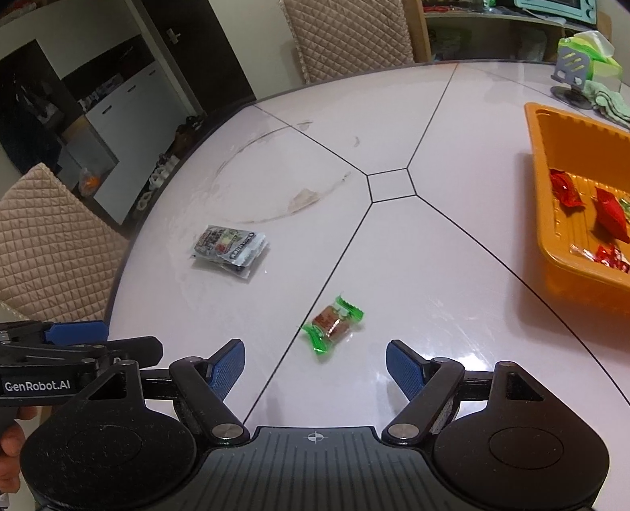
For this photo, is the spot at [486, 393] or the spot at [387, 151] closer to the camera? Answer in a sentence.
It's the spot at [486, 393].

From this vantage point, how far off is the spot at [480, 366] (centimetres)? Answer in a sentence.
The spot at [480, 366] sits about 17.1 centimetres away.

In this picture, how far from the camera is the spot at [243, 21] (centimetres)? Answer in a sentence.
I'd say 100.5 centimetres.

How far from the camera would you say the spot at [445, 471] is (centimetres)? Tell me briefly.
About 4.0 centimetres from the camera.

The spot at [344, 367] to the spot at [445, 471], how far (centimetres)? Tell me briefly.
About 16.7 centimetres apart.

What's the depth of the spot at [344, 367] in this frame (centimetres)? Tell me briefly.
Roughly 20.3 centimetres.

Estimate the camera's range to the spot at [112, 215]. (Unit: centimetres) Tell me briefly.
Estimated at 178.1 centimetres.

